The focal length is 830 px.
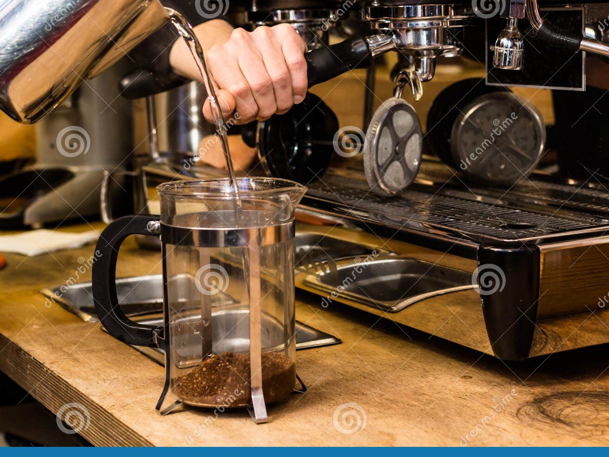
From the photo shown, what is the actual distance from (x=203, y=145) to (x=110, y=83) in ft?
1.29

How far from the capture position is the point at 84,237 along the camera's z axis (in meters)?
1.34

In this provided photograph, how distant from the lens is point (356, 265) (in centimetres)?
88

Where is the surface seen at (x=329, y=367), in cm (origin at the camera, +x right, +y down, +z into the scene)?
(2, 13, 80)

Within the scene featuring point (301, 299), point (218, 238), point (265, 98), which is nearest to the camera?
point (218, 238)

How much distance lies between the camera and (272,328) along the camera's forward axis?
2.23 ft

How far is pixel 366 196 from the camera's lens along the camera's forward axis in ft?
3.18

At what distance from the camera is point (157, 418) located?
26.5 inches

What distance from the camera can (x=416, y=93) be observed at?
2.77 feet

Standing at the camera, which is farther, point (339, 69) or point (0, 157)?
point (0, 157)

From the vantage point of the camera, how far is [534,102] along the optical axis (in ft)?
3.05

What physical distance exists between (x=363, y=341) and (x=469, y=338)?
142 mm

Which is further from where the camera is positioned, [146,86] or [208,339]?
[146,86]

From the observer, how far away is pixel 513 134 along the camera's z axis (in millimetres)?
957

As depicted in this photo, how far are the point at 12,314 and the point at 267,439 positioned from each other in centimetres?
48

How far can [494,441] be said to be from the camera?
636 mm

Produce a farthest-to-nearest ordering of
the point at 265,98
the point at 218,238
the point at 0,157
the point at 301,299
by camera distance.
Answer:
the point at 0,157 > the point at 301,299 > the point at 265,98 > the point at 218,238

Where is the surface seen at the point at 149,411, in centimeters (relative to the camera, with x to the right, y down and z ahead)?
(-13, 15, 69)

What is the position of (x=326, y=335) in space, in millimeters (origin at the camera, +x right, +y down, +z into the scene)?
(23, 114, 883)

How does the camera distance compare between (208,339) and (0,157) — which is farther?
(0,157)

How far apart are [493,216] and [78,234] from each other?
0.78 m

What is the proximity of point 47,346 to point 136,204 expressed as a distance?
1.56 ft

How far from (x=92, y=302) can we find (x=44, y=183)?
19.4 inches
